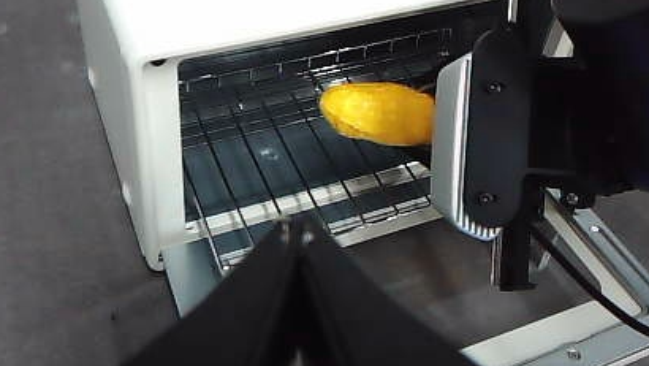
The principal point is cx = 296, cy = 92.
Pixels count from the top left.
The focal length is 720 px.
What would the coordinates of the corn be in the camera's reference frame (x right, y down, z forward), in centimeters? [3.8, 0.9, 33.1]
